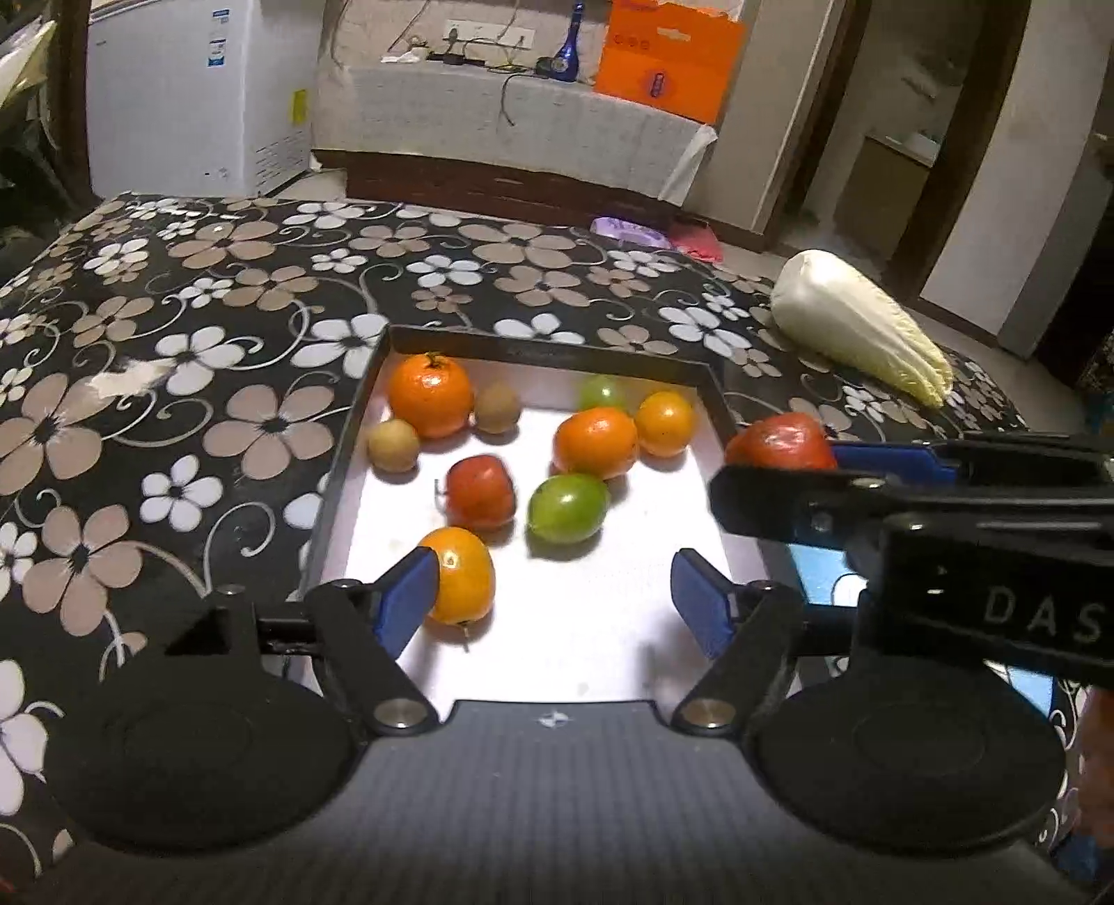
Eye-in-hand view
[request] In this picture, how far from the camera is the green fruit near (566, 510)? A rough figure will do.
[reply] 21 centimeters, roughly.
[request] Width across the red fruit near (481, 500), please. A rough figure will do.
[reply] It's about 3 centimeters across.
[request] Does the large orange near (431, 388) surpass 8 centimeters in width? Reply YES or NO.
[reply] NO
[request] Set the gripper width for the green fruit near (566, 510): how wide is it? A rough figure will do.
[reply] It's about 3 centimeters across.
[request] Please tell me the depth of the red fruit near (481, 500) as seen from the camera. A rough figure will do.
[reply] Roughly 20 centimeters.
